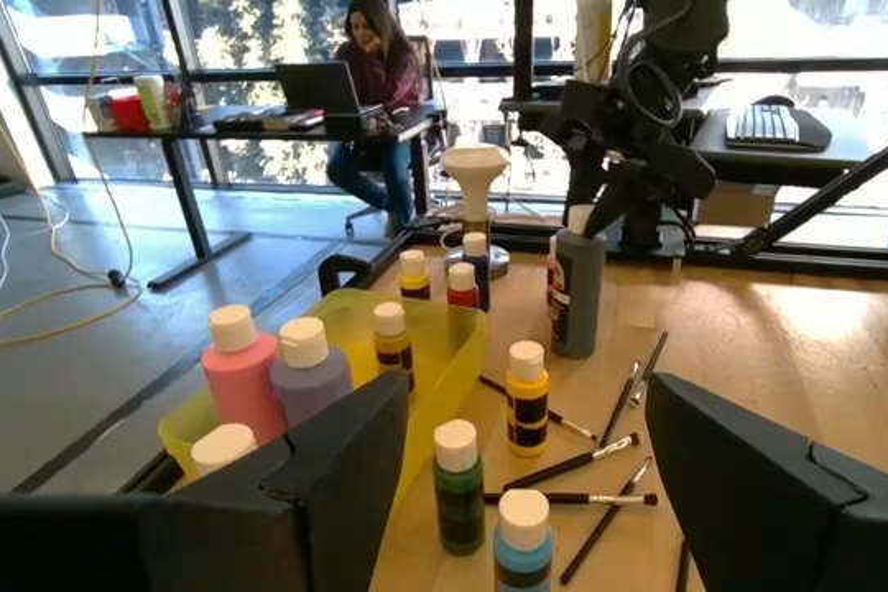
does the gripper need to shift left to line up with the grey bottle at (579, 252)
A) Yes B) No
B
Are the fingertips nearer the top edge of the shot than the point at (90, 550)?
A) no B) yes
B
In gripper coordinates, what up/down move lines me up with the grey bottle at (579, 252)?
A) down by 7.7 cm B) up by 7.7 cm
A
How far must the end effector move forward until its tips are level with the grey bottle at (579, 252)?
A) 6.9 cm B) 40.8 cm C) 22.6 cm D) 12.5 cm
B
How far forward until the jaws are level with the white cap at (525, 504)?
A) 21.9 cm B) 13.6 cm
B
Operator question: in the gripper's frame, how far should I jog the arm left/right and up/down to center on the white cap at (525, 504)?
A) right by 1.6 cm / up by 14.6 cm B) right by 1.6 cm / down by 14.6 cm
B
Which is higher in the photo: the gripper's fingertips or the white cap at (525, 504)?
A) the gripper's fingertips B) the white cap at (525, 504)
A
